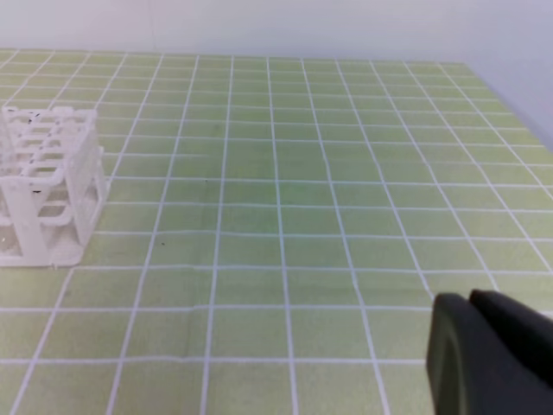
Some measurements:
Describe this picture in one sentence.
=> A white plastic rack with holes in its top sits at the left of a green surface marked with pale grid lines, with a dark gripper part at the lower right.
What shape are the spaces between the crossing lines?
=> Squares
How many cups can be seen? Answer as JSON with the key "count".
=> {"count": 0}
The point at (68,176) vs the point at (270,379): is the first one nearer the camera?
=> No.
